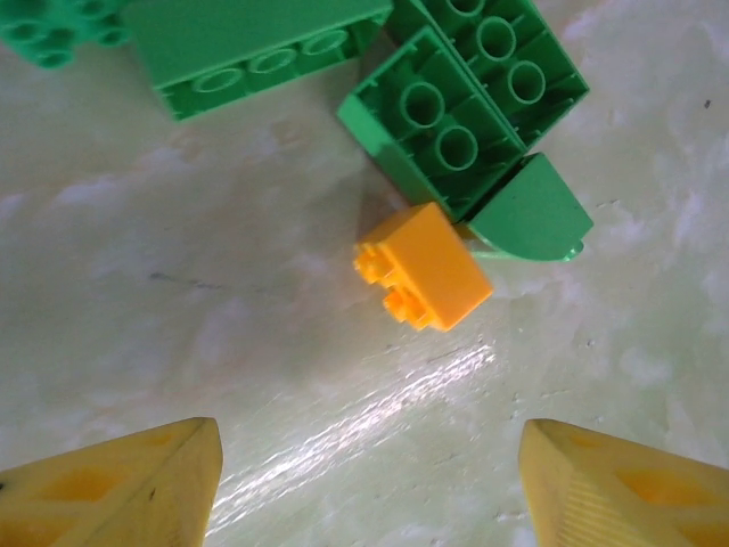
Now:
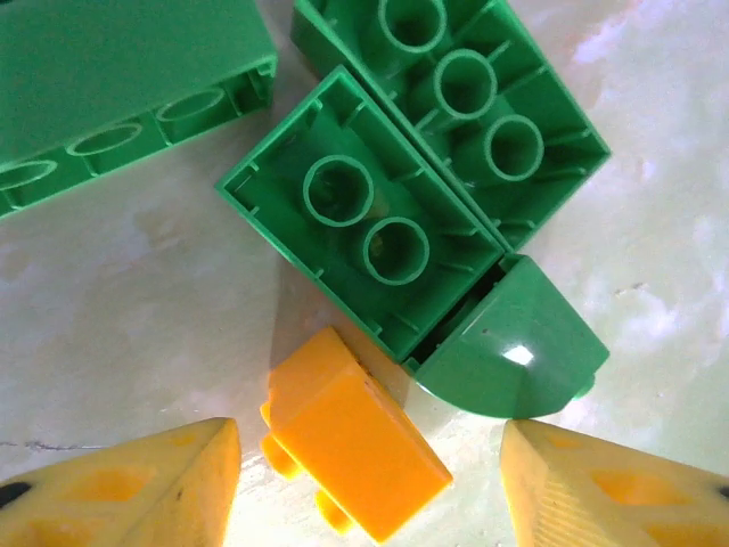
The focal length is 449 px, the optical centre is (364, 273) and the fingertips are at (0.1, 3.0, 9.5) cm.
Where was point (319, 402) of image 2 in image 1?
[410, 224]
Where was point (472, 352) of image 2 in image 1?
[505, 210]
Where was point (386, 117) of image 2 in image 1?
[453, 59]
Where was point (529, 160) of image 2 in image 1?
[537, 91]
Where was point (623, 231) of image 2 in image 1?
[601, 160]
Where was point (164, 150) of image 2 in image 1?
[292, 81]
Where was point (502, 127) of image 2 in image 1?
[519, 68]
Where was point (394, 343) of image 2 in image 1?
[455, 207]
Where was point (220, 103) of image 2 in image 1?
[339, 45]
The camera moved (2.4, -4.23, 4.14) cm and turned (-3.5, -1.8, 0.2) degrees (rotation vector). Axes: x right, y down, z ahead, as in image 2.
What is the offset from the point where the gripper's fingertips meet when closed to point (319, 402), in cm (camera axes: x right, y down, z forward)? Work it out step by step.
In image 1: (410, 224)
Lens distortion: small
Without the rotation = (410, 224) rotated by (3.5, 1.8, -0.2) degrees = (425, 196)
Disparity in y = 196 - 402 = -206 px
Pixels from centre = 196 - 273 = -77 px
Depth = (focal length × move down - pixels from centre × move ahead) / disparity = (449 × (-4.23) - (-77) × 4.14) / (-206) = (-1899.27 - (-318.78)) / (-206) = -1580.49 / (-206) = 7.7 cm
Right of the camera = (x - centre x) × depth / focal length = (319 - 364) × 7.7 / 449 = -0.8 cm
Down from the camera = (y - centre y) × depth / focal length = (402 - 273) × 7.7 / 449 = 2.2 cm
Offset = (right, down, depth) - fingertips = (-0.8, 2.2, 7.7) - (0.1, 3.0, 9.5) = (-0.9, -0.8, -1.8) cm
Between the fingers? maybe
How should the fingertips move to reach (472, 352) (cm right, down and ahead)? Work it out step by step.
In image 1: (505, 210)
Lens distortion: small
Without the rotation = (505, 210) rotated by (3.5, 1.8, -0.2) degrees = (522, 180)
Disparity in y = 180 - 352 = -172 px
Pixels from centre = 180 - 273 = -93 px
Depth = (focal length × move down - pixels from centre × move ahead) / disparity = (449 × (-4.23) - (-93) × 4.14) / (-172) = (-1899.27 - (-385.02)) / (-172) = -1514.25 / (-172) = 8.8 cm
Right of the camera = (x - centre x) × depth / focal length = (472 - 364) × 8.8 / 449 = 2.1 cm
Down from the camera = (y - centre y) × depth / focal length = (352 - 273) × 8.8 / 449 = 1.5 cm
Offset = (right, down, depth) - fingertips = (2.1, 1.5, 8.8) - (0.1, 3.0, 9.5) = (2.0, -1.5, -0.7) cm
Between the fingers? maybe
